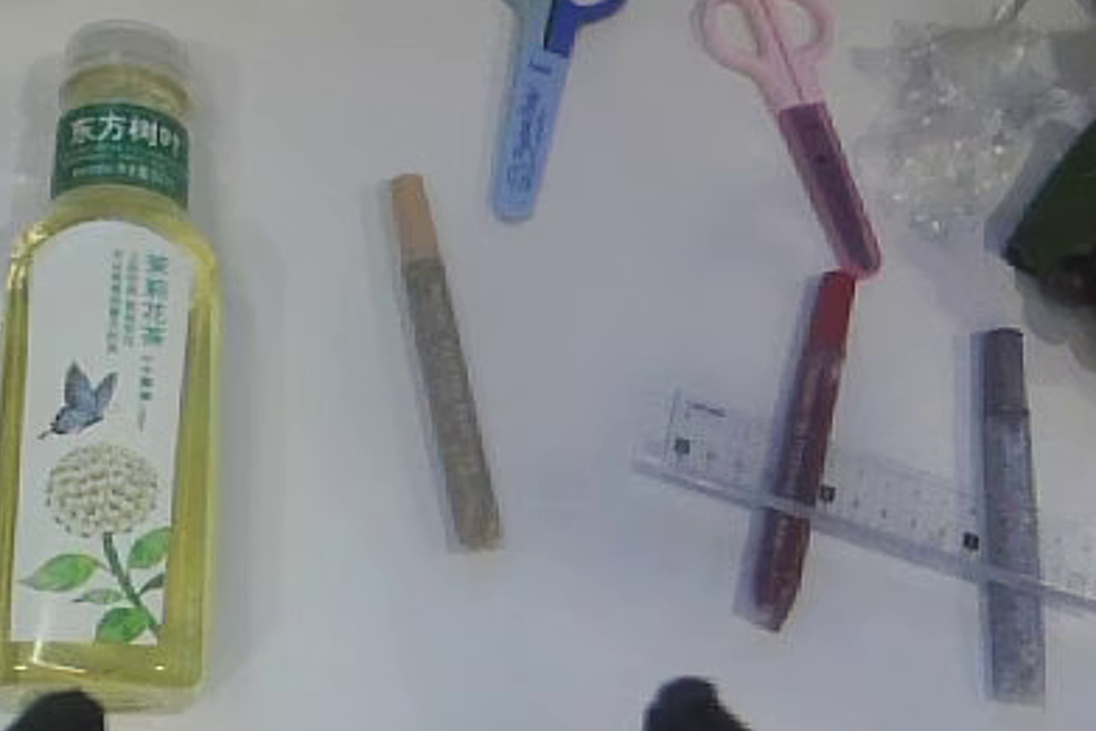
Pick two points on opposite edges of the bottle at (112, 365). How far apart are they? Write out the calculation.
Physical size ≈ 5.8 cm
Edge pixels: (2, 360), (217, 371)
Size in the image = √((217 - 2)² + (371 - 360)²) = 215 px
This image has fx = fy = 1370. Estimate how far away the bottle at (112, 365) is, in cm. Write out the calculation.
Distance = focal length · physical size / size in the image = 1370 · 5.8 / 215 = 37.0 cm
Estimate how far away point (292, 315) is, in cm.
44.7
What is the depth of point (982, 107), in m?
0.512
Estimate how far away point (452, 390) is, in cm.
43.5
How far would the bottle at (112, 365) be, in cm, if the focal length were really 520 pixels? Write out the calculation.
Distance = focal length · physical size / size in the image = 520 · 5.8 / 215 = 14.0 cm
